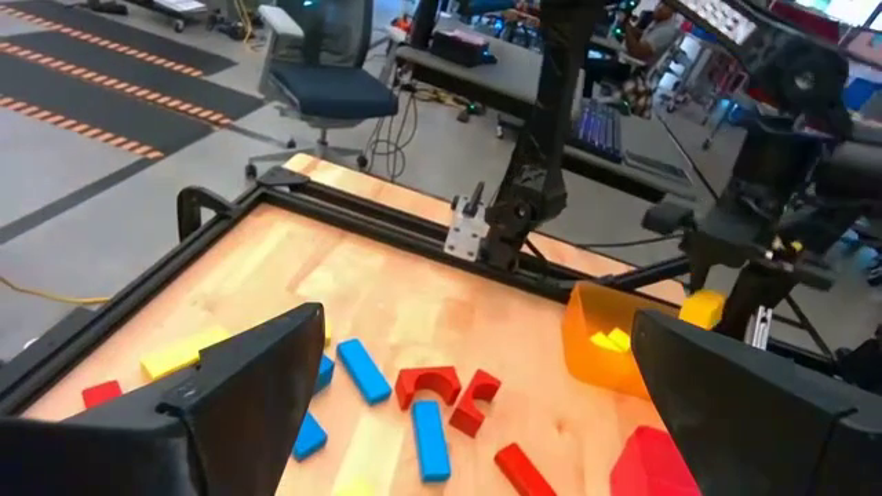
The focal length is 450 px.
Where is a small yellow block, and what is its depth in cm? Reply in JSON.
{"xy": [703, 305], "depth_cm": 52.0}
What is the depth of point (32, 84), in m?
2.404
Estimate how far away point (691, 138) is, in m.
4.583
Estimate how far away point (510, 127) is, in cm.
377.1
